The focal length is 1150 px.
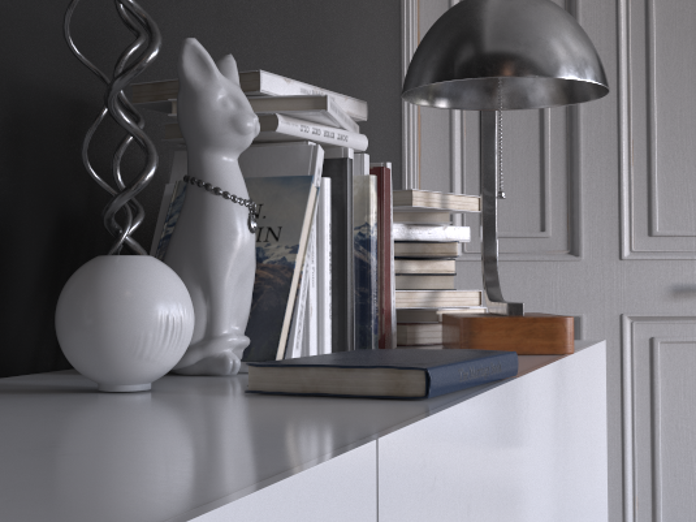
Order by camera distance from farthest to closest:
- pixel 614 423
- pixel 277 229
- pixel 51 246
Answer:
pixel 614 423 > pixel 51 246 > pixel 277 229

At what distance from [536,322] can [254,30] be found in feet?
2.95

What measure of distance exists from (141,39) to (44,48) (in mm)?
353

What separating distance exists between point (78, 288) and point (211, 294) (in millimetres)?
243

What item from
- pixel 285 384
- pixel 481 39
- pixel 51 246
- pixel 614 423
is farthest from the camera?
pixel 614 423

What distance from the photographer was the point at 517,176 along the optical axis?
3425 millimetres

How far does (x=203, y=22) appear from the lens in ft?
6.70

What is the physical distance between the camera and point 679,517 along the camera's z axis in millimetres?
3376

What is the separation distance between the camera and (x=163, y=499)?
56 cm

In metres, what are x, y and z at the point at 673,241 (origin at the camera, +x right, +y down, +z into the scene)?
(0.96, -0.06, 3.39)

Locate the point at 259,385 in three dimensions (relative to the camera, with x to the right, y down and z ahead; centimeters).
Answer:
(-8, 12, 111)

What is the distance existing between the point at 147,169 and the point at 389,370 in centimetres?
30

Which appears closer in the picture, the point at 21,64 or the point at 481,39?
the point at 21,64

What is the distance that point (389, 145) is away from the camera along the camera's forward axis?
124 inches

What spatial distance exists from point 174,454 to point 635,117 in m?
2.91

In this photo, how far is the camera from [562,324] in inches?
67.6

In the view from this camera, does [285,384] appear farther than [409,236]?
No

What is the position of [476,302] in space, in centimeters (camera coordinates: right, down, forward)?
(23, 8, 209)

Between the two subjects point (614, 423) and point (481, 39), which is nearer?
point (481, 39)

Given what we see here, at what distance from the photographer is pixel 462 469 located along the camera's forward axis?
3.32ft

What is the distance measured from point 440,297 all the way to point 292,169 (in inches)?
21.6

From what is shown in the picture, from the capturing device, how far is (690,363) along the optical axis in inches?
133

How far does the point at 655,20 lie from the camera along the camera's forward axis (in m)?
3.41
